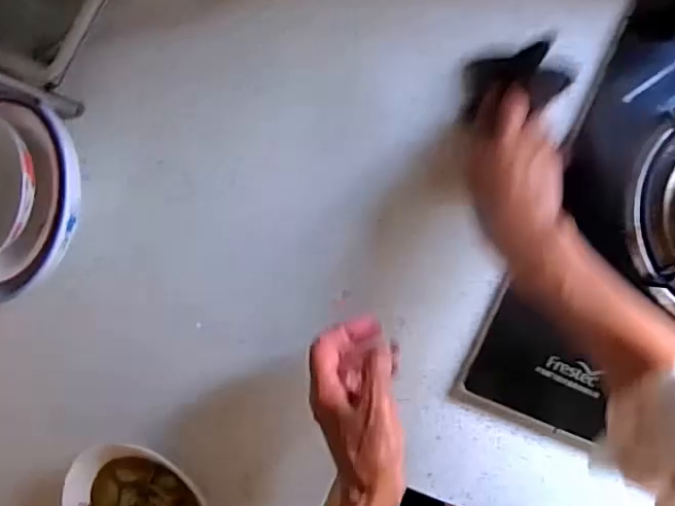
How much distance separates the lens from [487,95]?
0.504 metres

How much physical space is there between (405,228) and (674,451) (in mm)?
286

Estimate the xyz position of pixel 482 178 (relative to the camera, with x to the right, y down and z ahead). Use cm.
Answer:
(10.5, -5.5, 45.3)

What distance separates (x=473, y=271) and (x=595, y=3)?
0.890 feet

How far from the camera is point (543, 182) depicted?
44.5 cm

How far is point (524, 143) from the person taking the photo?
0.458 metres

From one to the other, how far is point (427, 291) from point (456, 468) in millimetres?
158

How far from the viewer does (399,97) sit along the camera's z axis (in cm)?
52.4

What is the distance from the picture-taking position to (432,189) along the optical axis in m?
0.519

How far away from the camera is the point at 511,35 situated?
52.1 centimetres

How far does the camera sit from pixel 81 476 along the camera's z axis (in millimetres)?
528

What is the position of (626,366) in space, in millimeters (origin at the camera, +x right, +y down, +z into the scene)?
(171, 69, 349)

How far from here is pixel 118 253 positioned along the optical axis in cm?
53.9

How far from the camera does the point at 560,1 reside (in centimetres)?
51.7

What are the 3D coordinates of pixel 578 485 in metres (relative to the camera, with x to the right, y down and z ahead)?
(0.210, 0.213, 0.519)

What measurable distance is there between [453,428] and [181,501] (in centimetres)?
24.9
